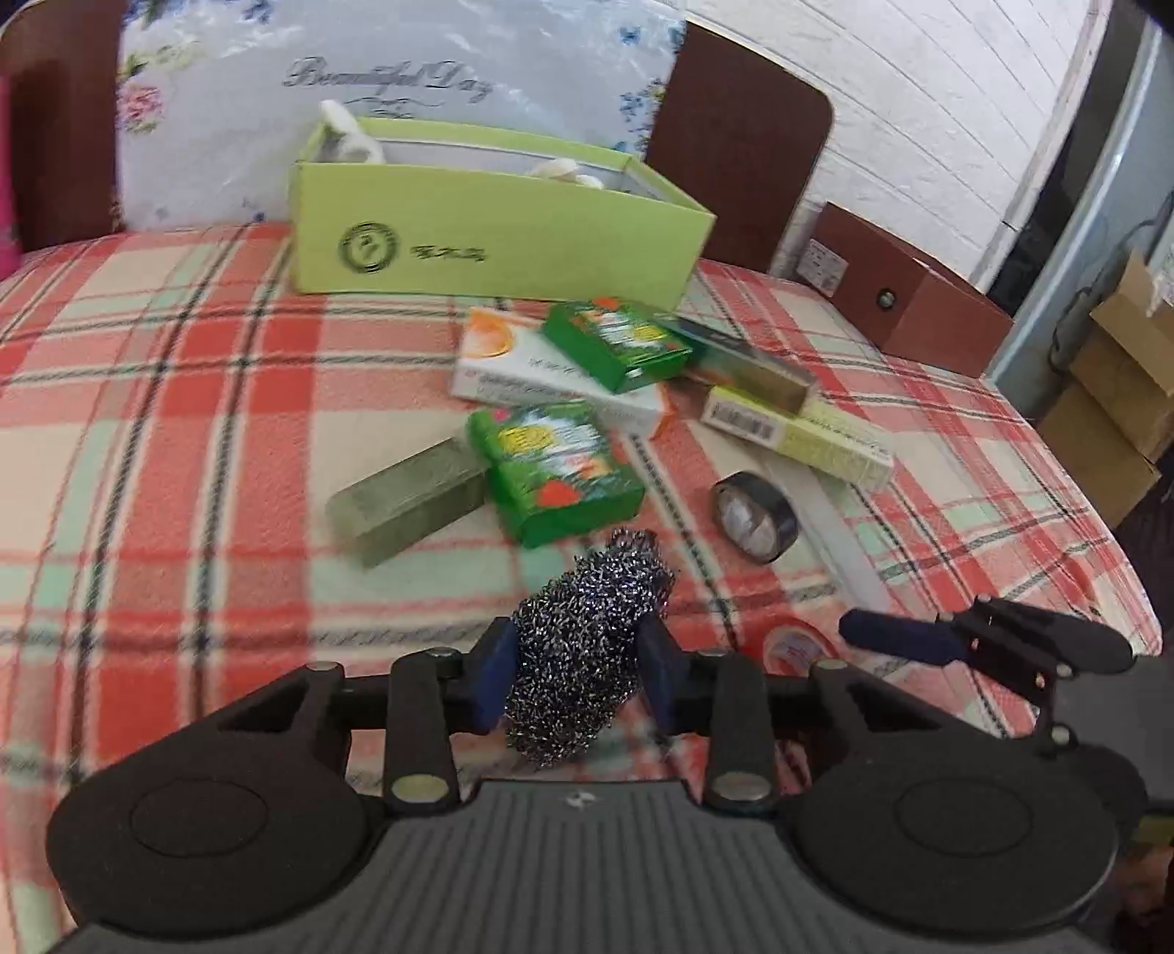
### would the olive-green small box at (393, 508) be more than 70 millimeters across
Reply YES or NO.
NO.

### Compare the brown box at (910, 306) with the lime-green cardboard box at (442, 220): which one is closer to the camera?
lime-green cardboard box

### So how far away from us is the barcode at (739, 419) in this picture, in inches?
12.0

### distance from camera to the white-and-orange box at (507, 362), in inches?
10.5

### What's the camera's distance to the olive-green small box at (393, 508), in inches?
7.4

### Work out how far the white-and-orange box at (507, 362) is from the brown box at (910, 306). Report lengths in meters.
0.456

